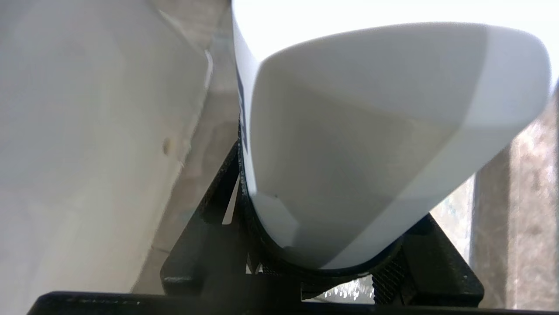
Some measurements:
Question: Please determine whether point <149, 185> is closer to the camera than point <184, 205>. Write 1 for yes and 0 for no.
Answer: 1

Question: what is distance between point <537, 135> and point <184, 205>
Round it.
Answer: approx. 34 centimetres

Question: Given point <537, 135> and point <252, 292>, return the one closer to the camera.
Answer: point <252, 292>

